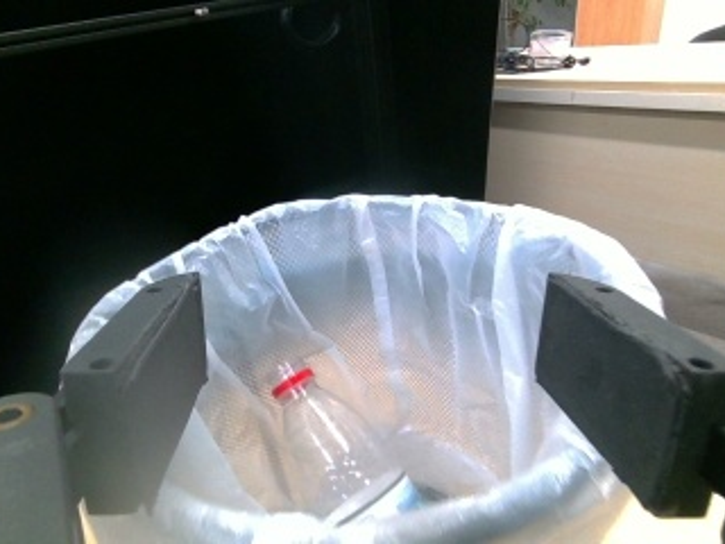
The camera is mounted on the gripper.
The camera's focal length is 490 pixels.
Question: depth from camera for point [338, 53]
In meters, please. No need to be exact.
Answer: 1.40 m

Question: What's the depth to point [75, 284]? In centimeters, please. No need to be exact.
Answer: 110 cm

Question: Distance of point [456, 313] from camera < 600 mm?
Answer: Yes

